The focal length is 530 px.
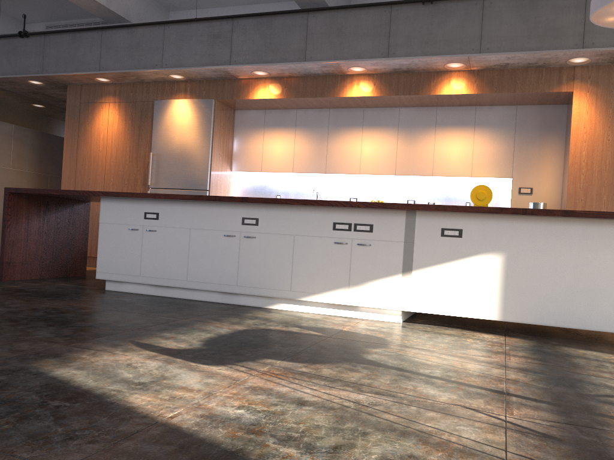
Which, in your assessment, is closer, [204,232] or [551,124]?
[204,232]

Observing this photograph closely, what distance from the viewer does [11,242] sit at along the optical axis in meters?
5.50

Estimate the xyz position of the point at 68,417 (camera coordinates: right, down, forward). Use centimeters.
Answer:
(-86, 58, 175)

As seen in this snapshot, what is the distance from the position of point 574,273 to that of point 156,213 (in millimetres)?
3634

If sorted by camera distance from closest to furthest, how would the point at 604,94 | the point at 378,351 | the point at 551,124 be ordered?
1. the point at 378,351
2. the point at 604,94
3. the point at 551,124

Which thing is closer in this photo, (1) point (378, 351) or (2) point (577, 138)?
(1) point (378, 351)

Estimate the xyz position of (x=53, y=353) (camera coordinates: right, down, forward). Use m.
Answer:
(-1.34, 0.55, 2.59)

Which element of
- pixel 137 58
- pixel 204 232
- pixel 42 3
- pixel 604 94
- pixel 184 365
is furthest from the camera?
pixel 42 3

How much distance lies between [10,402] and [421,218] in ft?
10.1

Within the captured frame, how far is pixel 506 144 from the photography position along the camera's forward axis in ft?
21.5

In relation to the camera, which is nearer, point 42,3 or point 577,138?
point 577,138

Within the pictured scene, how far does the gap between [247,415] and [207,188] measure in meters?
5.65

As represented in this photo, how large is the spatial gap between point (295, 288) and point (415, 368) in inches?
76.9

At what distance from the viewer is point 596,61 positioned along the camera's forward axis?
5643 mm

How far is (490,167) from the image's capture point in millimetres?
6619

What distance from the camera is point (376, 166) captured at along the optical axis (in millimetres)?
7070

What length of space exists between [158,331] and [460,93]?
14.8 ft

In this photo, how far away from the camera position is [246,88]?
7087 millimetres

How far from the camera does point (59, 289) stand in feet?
16.5

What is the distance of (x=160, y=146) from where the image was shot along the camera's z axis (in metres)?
7.43

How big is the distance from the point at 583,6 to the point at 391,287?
3598 millimetres

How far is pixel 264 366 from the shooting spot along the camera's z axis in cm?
261

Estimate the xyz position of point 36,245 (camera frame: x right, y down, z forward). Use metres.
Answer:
(-3.20, 0.04, 5.80)
